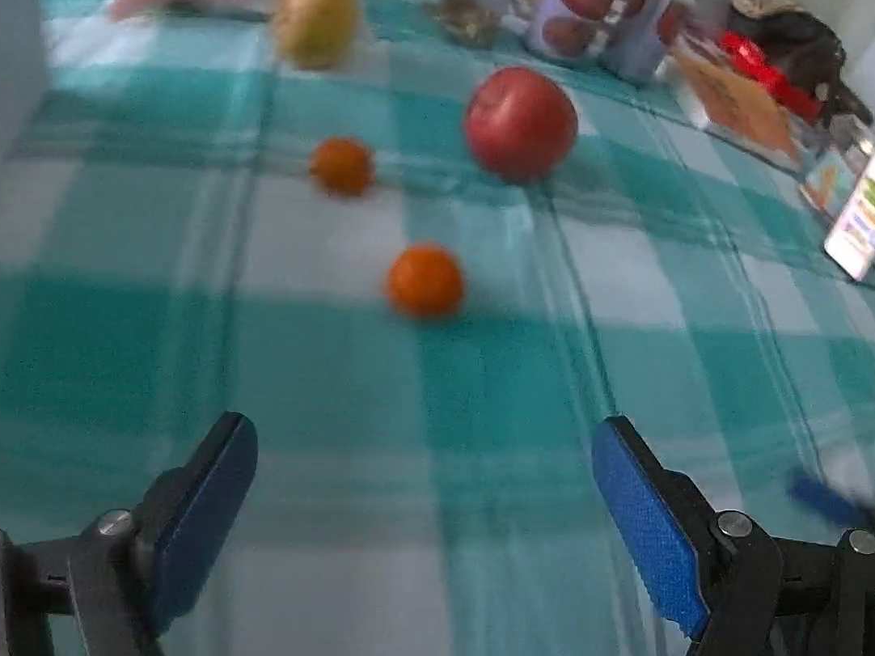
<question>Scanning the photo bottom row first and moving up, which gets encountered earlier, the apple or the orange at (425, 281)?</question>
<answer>The orange</answer>
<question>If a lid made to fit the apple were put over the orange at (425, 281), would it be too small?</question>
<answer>No</answer>
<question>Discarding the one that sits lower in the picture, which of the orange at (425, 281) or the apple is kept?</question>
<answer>The apple</answer>
